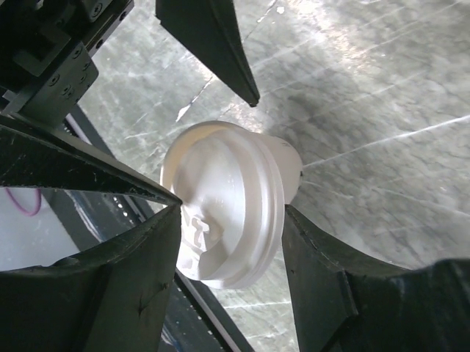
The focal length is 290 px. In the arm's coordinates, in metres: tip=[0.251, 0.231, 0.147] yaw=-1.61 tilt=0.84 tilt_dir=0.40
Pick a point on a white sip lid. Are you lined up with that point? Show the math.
White sip lid: pixel (233, 176)
Spot straight below the gripper: (230, 210)
Error right in the picture ≈ 0.005 m
Error up in the picture ≈ 0.018 m
Picture right, in the arm's axes = (cos(yaw), sin(yaw)) = (cos(-1.61), sin(-1.61)) = (-0.039, -0.999)
Picture up, in the arm's axes = (-sin(yaw), cos(yaw)) = (0.999, -0.039)
Move = error right × picture right + error up × picture up = 0.005 × (-0.039, -0.999) + 0.018 × (0.999, -0.039) = (0.018, -0.006) m
New position = tip + move = (0.251, 0.231) + (0.018, -0.006) = (0.269, 0.225) m
Distance to move = √(0.018² + (-0.006)²) = 0.019 m
Lined up (within 0.02 m)? 0.019 < 0.02, so yes
